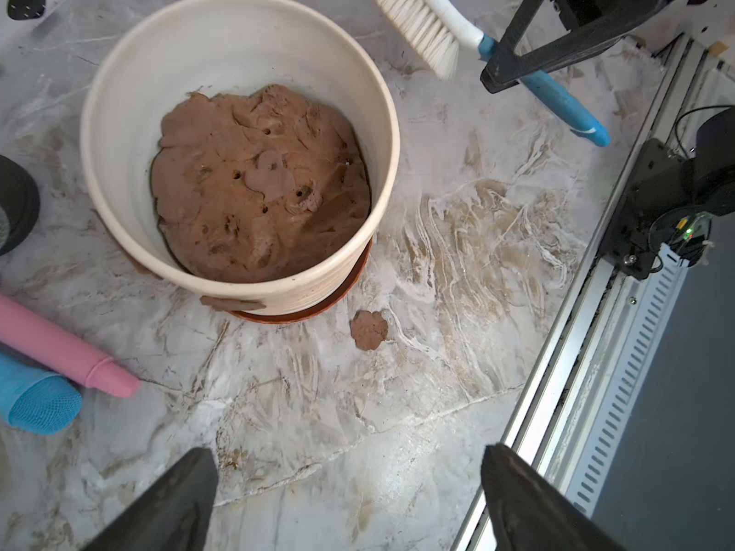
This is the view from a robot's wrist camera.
To center the gripper on the brush at x=431, y=25, go left or right?
right

State the up/down offset of the brush at x=431, y=25 from the gripper's pointing line in the end effector's frame. Use mm.
139 up

How far forward, along the gripper's axis, is the brush at x=431, y=25 from the tips of the jaws? Use mm. Number only.
189

